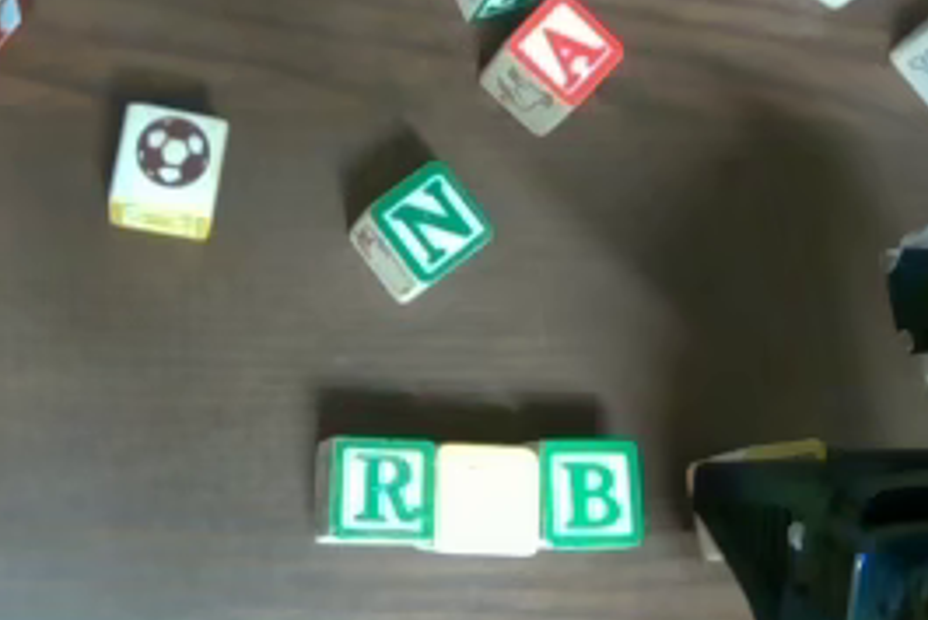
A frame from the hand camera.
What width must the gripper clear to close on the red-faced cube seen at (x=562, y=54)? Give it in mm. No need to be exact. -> About 38 mm.
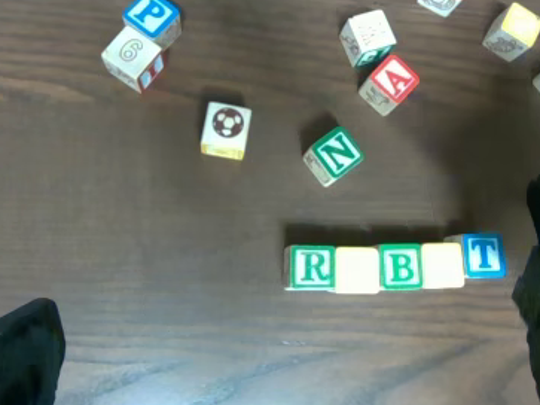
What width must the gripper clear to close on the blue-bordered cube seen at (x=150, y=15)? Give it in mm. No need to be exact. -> About 38 mm.
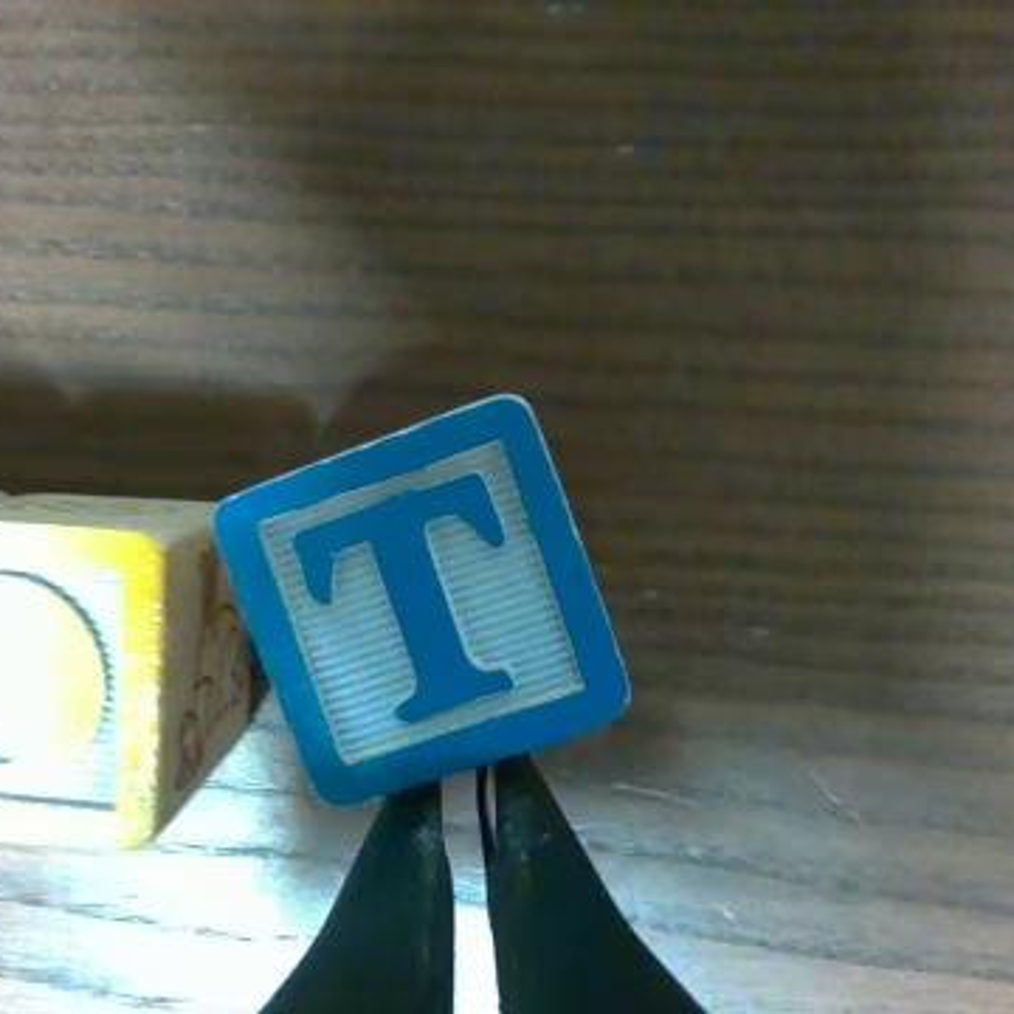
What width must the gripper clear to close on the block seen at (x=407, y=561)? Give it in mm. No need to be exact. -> About 29 mm.
